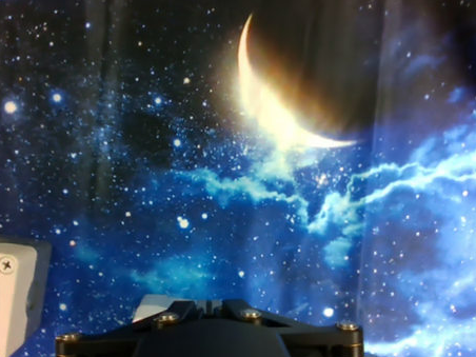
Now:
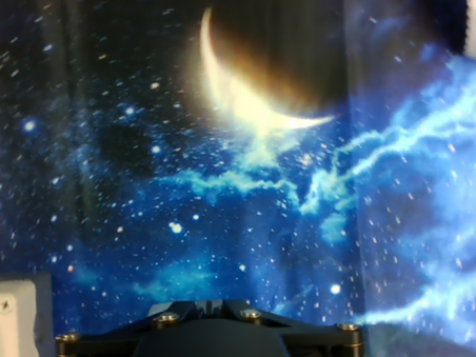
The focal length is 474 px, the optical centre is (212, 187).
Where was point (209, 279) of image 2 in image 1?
[206, 279]
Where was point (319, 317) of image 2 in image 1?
hidden
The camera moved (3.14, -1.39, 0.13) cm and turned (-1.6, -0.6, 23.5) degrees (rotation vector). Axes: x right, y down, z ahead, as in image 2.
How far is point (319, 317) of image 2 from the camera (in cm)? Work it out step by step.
In image 1: hidden, so can't triangulate
Estimated depth ≈ 40.9 cm
